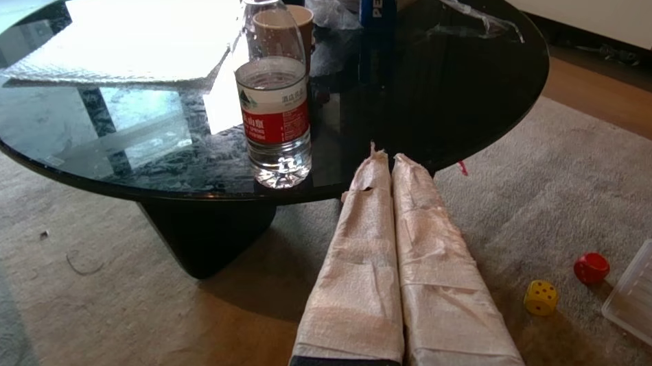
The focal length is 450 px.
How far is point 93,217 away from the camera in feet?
3.624

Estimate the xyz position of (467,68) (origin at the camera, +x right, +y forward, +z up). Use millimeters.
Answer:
(224, 697, 180)

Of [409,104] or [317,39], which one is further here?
[317,39]

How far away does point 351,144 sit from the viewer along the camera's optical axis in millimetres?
544

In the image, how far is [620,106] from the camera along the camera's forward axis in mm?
1459

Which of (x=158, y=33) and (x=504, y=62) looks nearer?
(x=504, y=62)

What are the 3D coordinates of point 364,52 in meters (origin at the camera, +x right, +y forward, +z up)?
(0.065, 0.747, 0.218)

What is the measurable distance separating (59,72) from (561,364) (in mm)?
973

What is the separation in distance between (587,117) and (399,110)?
109.3 cm

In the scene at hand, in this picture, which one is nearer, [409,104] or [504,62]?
[409,104]

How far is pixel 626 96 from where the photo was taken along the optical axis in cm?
151.3

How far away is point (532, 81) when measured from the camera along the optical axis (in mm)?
659

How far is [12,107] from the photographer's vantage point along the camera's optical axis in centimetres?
62.3

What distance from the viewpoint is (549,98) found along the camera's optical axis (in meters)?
1.491

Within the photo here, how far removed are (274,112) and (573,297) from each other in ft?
2.594

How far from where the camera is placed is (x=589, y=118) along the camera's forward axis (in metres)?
1.389

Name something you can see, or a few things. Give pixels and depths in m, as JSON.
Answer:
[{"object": "red die", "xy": [591, 269], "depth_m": 0.877}, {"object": "yellow die", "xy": [539, 297], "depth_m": 0.829}]

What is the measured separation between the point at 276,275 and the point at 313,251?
0.100 metres
